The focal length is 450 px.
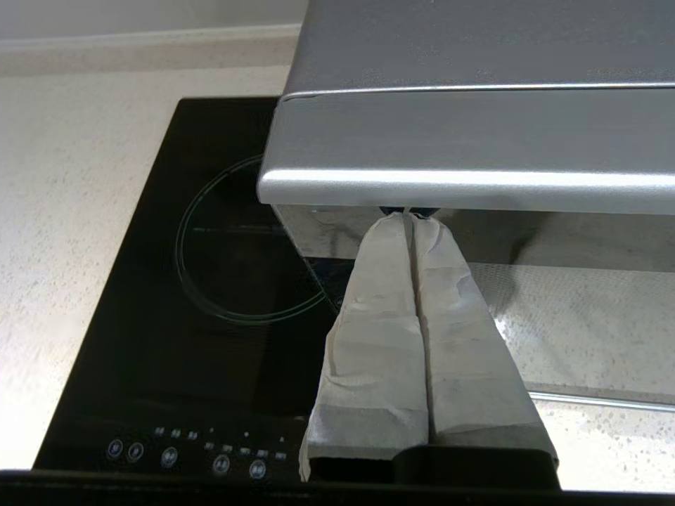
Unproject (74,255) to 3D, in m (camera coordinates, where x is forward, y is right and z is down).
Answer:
(0.475, -0.267, 0.003)

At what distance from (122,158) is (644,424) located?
0.555 meters

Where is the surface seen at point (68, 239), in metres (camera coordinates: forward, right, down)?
(0.487, -0.280, -0.013)

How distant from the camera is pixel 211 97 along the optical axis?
0.533 meters

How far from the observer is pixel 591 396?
317 millimetres

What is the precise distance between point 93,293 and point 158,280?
70 millimetres

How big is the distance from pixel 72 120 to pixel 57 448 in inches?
15.18

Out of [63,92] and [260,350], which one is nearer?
[260,350]

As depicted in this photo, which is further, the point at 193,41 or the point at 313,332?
the point at 193,41

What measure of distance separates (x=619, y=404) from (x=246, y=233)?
13.37 inches

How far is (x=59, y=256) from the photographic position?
1.569ft

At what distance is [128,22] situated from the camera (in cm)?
51.4

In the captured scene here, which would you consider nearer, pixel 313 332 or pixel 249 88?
pixel 313 332

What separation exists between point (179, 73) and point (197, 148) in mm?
122

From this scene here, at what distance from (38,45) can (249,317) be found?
44.3cm

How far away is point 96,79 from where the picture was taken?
0.595 m

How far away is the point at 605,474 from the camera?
29.3 centimetres

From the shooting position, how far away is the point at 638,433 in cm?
29.9

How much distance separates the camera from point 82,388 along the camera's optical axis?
40.1 cm

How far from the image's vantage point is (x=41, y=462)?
0.380 meters

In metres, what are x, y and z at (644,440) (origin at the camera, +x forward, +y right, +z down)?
(0.296, 0.211, 0.130)
